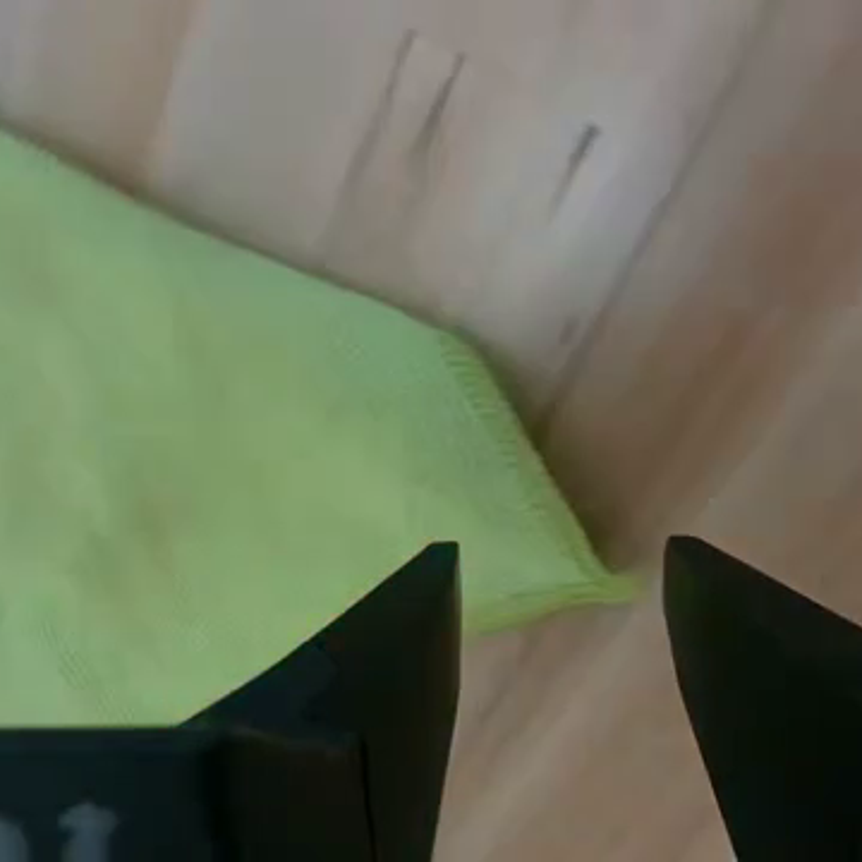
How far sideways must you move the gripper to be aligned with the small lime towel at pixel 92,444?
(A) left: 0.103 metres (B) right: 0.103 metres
(A)
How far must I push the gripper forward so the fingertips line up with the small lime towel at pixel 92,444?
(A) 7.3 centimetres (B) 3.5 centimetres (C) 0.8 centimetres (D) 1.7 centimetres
(A)
